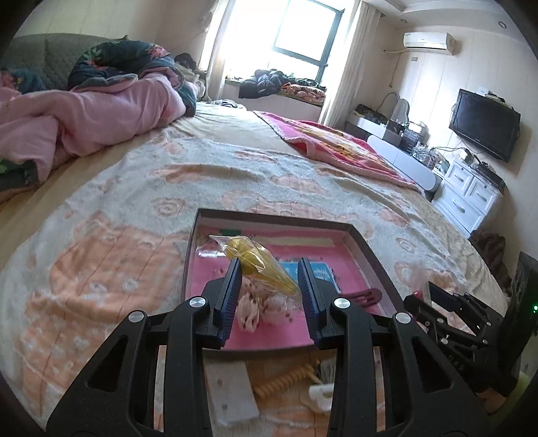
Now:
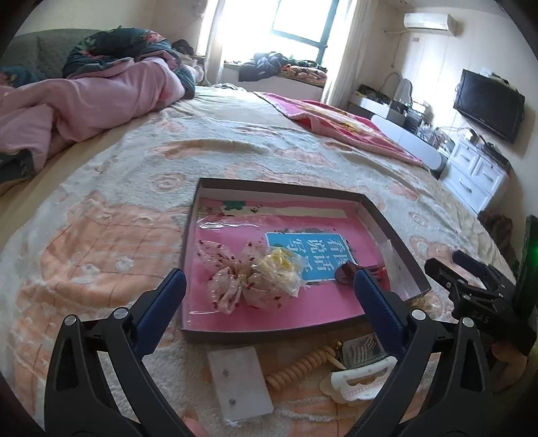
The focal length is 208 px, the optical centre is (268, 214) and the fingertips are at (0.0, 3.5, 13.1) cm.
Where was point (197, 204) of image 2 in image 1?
[196, 233]
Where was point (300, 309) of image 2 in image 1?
[284, 332]
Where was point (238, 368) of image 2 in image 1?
[230, 379]
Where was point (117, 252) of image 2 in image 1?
[123, 273]
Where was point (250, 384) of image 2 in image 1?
[239, 393]
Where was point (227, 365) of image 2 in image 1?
[221, 376]
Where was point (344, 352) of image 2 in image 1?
[322, 369]
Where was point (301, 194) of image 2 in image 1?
[293, 225]
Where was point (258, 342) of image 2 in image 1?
[247, 358]
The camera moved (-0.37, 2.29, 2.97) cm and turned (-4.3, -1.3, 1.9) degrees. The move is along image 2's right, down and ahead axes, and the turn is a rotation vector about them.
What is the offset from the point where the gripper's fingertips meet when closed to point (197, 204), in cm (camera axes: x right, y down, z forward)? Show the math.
Same point in image 1: (196, 233)
Lens distortion: small
Without the rotation = (196, 233) rotated by (4.3, 1.3, -1.9) degrees = (202, 220)
Disparity in y = 220 - 204 = 16 px
Pixels from centre = 220 - 214 = 6 px
Depth = (focal length * move down - pixels from centre * move ahead) / disparity = (208 * 2.29 - 6 * 2.97) / 16 = (476.32 - 17.82) / 16 = 458.5 / 16 = 28.7 cm
Right of the camera ≈ -10.1 cm
Down from the camera ≈ -1.3 cm
Offset = (right, down, depth) - fingertips = (-10.1, -1.3, 28.7) - (0.0, 3.5, 13.1) = (-10.1, -4.8, 15.6) cm
Is that point where the fingertips would close? no
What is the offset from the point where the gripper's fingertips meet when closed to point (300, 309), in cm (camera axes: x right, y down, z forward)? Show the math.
Same point in image 1: (284, 332)
Lens distortion: too large to triangulate
Estimated depth ≈ 20.0 cm
Right of the camera ≈ 3.4 cm
Down from the camera ≈ 10.0 cm
Offset = (right, down, depth) - fingertips = (3.4, 10.0, 20.0) - (0.0, 3.5, 13.1) = (3.4, 6.5, 6.9) cm
Is that point where the fingertips would close? no
